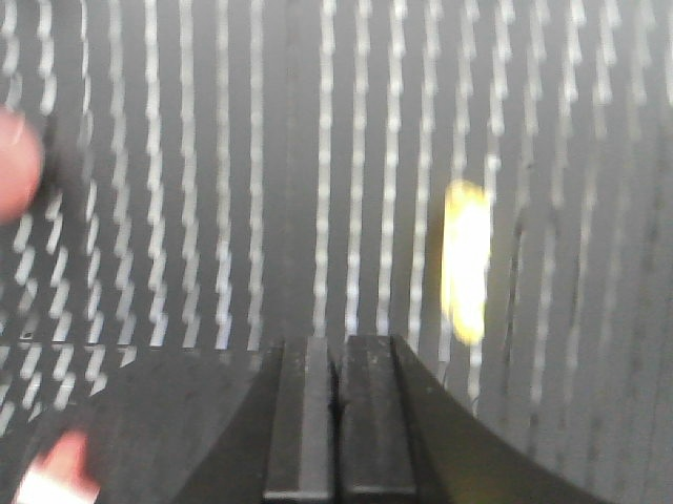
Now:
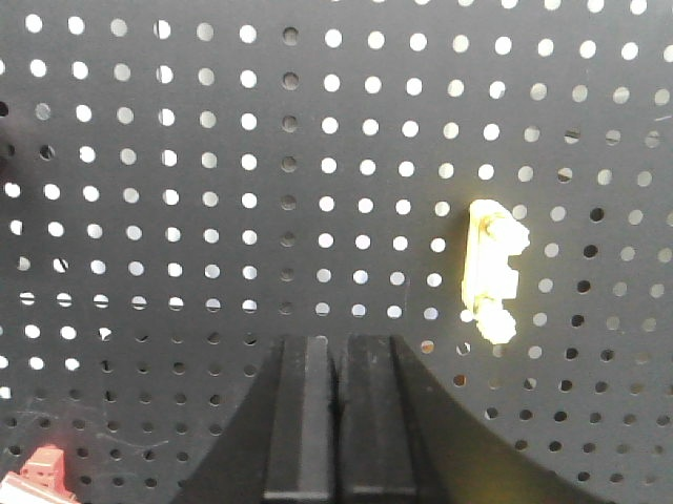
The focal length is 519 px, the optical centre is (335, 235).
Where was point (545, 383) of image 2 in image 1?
[517, 390]
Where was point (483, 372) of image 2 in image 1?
[461, 379]
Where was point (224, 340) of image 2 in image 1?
[229, 351]
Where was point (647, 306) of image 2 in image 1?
[603, 313]
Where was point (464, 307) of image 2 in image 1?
[441, 318]
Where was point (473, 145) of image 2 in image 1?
[443, 176]
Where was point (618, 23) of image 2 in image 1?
[560, 75]
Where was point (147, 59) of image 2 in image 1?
[169, 107]
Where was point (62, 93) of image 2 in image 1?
[96, 136]
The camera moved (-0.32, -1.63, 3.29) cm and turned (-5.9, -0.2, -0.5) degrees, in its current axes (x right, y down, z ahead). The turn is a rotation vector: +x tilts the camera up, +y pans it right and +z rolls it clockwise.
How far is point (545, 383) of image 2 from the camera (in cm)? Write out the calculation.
In image 1: (517, 390)
Lens distortion: small
Without the rotation = (517, 390) rotated by (5.9, 0.2, 0.5) degrees = (513, 335)
Shift in y = 335 − 383 = -48 px
Pixels from centre = 335 − 235 = 100 px
Depth = (focal length × move down − pixels from centre × move ahead) ÷ shift = (519 × (-1.63) − 100 × 3.29) ÷ (-48) = (-845.97 − 329) ÷ (-48) = -1174.97 ÷ (-48) = 24.5 cm
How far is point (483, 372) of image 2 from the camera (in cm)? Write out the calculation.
In image 1: (461, 379)
Lens distortion: small
Without the rotation = (461, 379) rotated by (5.9, 0.2, 0.5) degrees = (459, 324)
Shift in y = 324 − 372 = -48 px
Pixels from centre = 324 − 235 = 89 px
Depth = (focal length × move down − pixels from centre × move ahead) ÷ shift = (519 × (-1.63) − 89 × 3.29) ÷ (-48) = (-845.97 − 292.81) ÷ (-48) = -1138.78 ÷ (-48) = 23.7 cm
